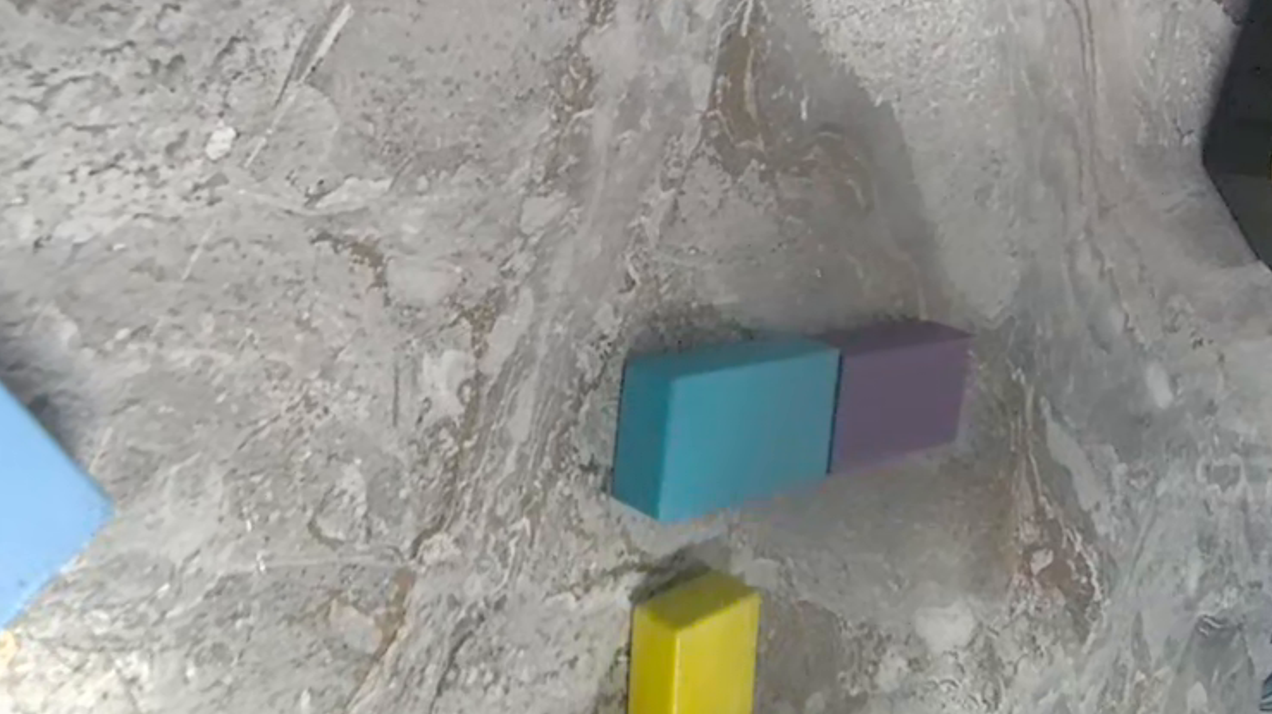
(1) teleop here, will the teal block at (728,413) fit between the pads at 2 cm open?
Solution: no
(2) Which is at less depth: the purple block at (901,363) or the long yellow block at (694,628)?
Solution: the long yellow block
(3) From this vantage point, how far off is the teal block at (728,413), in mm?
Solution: 247 mm
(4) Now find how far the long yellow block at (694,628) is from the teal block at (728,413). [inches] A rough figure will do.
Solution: 2 in
